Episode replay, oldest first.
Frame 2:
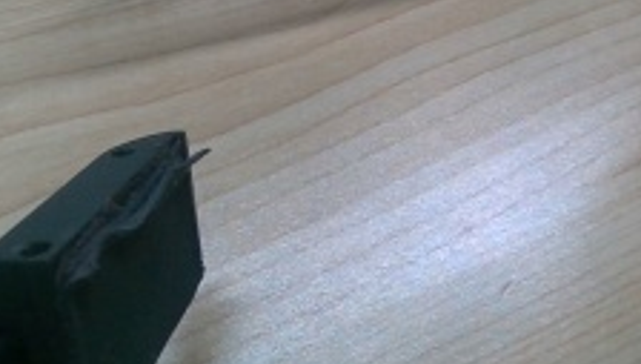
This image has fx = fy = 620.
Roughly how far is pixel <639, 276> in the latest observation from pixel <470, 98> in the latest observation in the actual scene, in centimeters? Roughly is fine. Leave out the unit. 6
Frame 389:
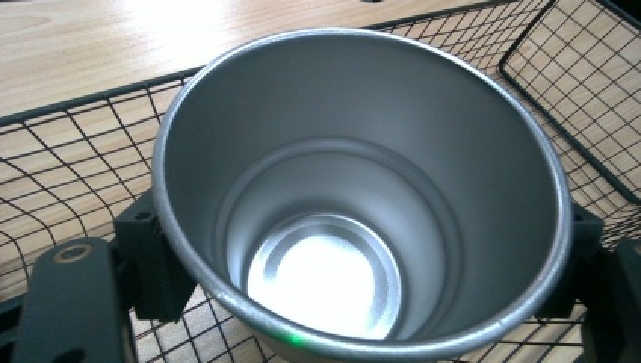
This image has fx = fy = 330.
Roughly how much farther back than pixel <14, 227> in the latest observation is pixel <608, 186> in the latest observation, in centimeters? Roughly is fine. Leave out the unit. 7
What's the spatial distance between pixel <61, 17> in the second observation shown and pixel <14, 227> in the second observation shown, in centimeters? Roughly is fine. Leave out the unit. 16
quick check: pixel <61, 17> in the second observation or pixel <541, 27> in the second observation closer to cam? pixel <61, 17> in the second observation
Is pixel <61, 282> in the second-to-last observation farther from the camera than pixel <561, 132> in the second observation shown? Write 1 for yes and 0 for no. 0
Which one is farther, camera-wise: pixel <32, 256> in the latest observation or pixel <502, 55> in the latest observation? pixel <502, 55> in the latest observation
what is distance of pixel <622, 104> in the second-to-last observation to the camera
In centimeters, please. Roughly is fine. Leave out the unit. 15
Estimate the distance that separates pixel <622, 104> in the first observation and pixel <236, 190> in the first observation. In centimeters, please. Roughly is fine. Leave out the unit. 10
